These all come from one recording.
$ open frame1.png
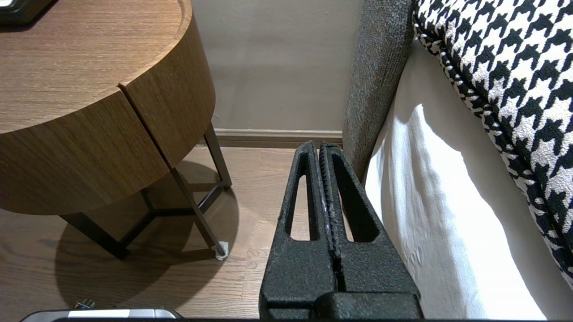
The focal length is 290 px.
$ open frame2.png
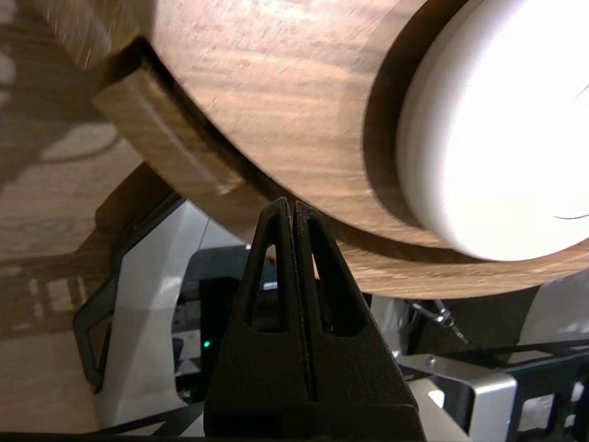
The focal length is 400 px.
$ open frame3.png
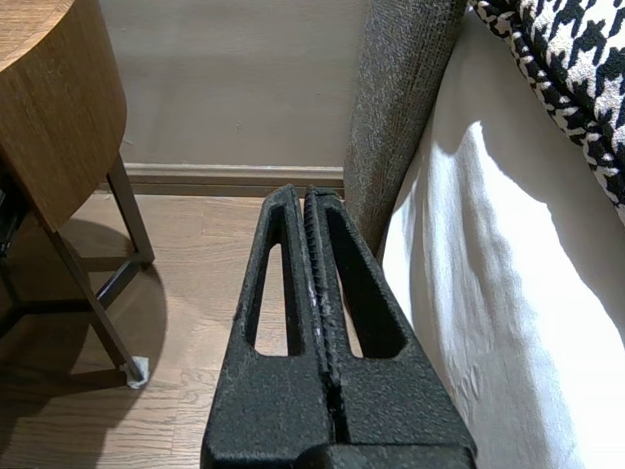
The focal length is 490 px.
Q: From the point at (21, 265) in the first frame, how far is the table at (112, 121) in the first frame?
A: Roughly 98.8 centimeters.
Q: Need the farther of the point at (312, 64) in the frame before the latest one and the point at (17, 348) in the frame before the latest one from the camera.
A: The point at (17, 348) in the frame before the latest one.
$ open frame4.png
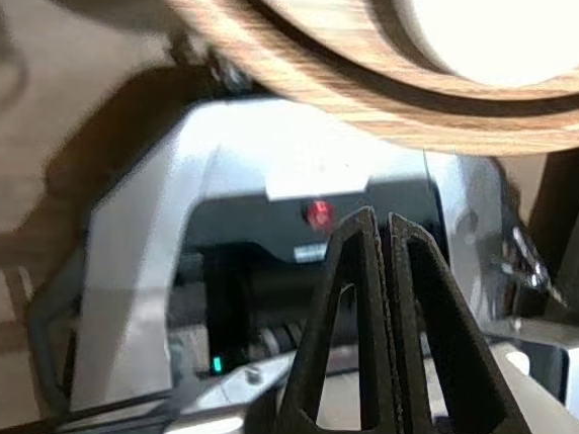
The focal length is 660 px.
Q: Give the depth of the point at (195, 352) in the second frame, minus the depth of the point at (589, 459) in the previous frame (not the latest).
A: 42.5 centimeters.
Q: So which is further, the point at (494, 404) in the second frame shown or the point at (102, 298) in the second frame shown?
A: The point at (102, 298) in the second frame shown.
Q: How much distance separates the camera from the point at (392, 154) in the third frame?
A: Roughly 43.7 centimeters.
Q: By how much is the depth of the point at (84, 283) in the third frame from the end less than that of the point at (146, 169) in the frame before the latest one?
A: 28.9 centimeters.
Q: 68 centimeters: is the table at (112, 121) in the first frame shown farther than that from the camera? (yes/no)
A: No.
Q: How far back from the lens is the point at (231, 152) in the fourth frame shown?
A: Roughly 65.0 centimeters.
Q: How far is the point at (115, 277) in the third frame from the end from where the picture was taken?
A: Roughly 54.2 centimeters.
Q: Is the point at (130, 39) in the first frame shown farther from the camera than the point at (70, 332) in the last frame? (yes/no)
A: No.
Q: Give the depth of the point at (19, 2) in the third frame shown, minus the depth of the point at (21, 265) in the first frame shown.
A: -55.8 centimeters.
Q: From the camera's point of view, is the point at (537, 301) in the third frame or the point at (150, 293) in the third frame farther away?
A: The point at (150, 293) in the third frame.
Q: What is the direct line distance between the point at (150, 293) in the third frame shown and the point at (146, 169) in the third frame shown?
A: Roughly 30.1 centimeters.
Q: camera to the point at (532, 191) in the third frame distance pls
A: Roughly 29.9 centimeters.
